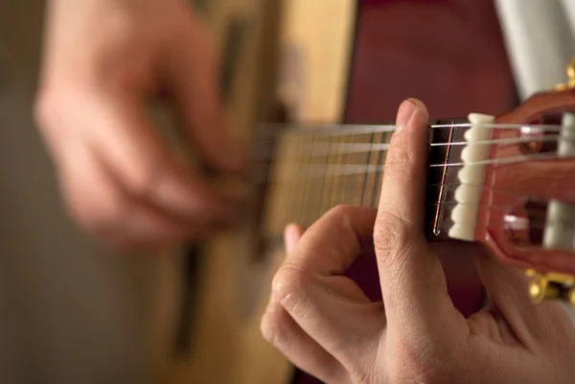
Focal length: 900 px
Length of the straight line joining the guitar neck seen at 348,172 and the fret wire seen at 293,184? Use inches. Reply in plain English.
Around 4.4 inches.
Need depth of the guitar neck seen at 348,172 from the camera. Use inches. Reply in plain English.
Somewhere near 16.4 inches.
